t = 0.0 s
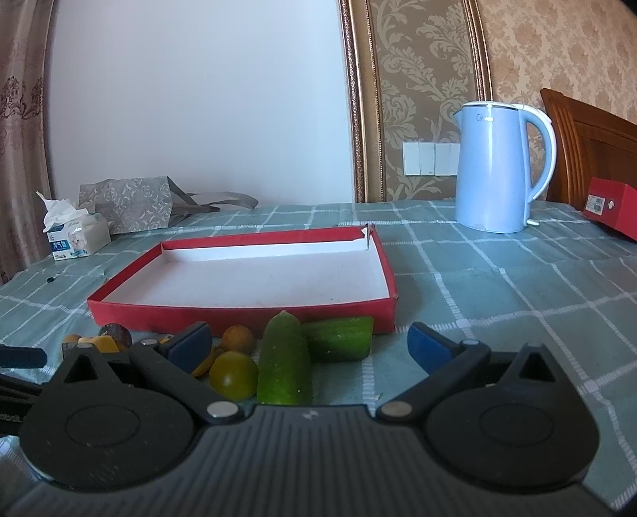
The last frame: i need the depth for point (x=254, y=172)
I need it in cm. 86.3
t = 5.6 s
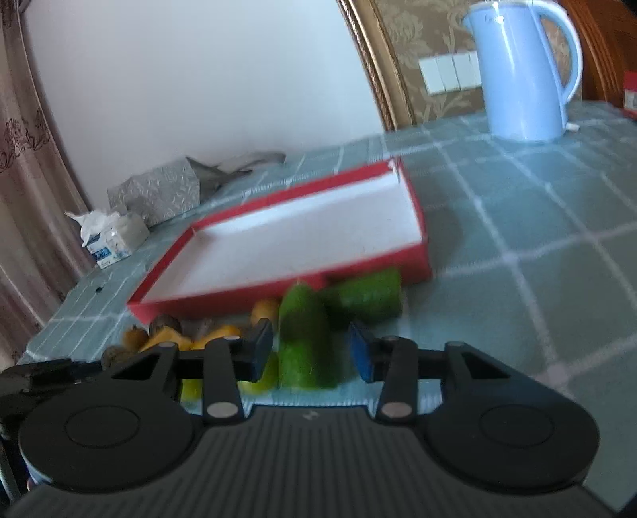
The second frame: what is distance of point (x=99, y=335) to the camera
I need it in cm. 33.0
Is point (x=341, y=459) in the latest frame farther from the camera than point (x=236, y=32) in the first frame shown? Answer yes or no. No
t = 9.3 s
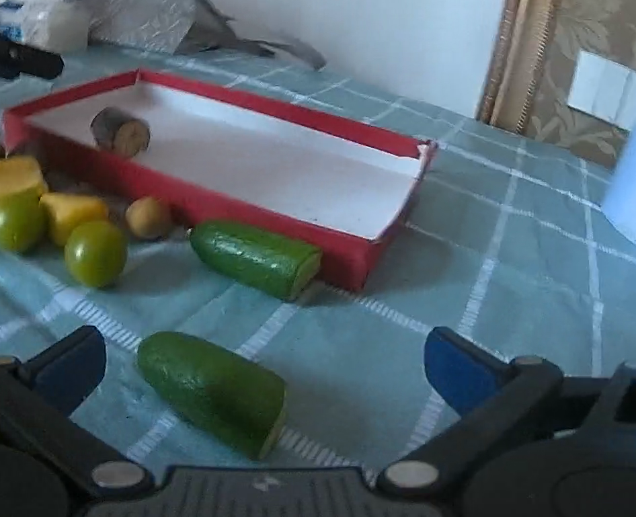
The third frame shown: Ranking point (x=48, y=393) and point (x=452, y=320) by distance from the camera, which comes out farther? point (x=452, y=320)
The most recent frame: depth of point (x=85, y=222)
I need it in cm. 26.6
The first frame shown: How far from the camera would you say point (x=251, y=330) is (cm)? 24.3
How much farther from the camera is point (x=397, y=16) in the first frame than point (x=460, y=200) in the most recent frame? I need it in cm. 14.9
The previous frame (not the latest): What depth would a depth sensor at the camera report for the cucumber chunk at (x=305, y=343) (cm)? 16.2
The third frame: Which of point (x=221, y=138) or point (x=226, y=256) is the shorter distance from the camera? point (x=226, y=256)
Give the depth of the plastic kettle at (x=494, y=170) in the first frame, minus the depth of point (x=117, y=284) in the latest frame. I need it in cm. 17.8
